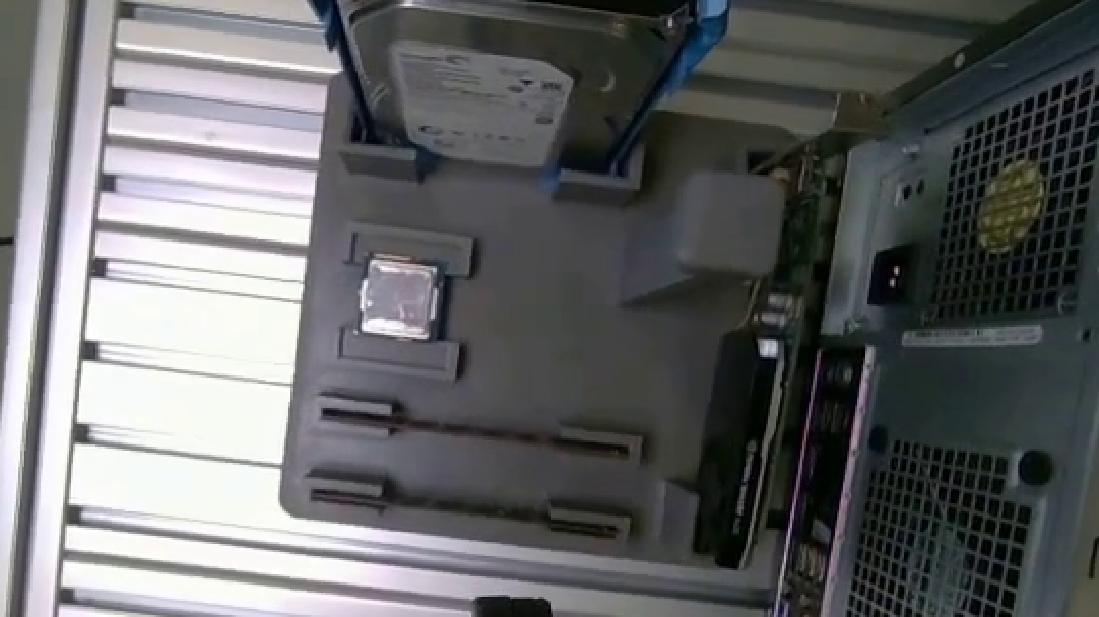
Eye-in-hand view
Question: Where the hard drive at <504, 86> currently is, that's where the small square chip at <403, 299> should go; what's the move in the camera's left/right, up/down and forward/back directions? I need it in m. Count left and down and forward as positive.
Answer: -0.039, -0.058, -0.089

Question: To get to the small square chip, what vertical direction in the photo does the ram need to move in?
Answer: up

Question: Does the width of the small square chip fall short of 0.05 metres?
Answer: Yes

